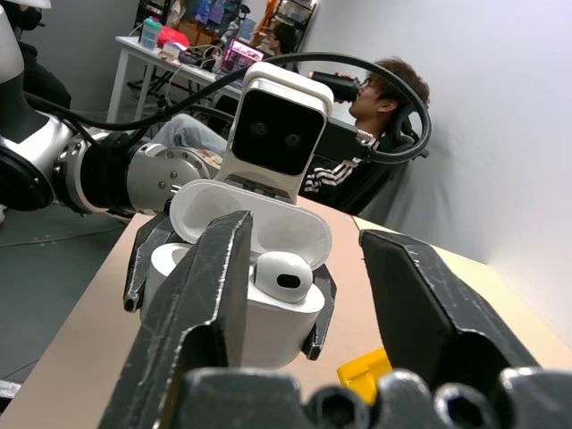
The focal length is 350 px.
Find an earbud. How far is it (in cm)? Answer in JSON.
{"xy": [283, 276], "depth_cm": 11.0}
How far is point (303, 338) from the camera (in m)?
0.123
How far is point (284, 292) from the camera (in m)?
0.110
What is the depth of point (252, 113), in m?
0.157
